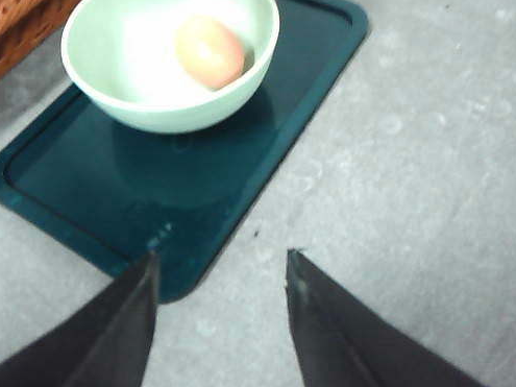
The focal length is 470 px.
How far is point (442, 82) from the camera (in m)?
0.327
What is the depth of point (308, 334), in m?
0.100
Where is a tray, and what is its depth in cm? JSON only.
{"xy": [118, 191], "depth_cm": 29.7}
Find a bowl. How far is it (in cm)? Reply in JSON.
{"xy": [118, 40], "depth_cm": 32.8}
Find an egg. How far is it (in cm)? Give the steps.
Location: (210, 52)
Edges: (188, 72), (230, 30)
Apparent span = √((230 - 188)² + (72 - 30)²) = 59 px
True span ≈ 4.0 cm
Depth = focal length · true span / apparent span = 470 · 4.0 / 59 = 31.9 cm
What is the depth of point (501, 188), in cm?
28.0
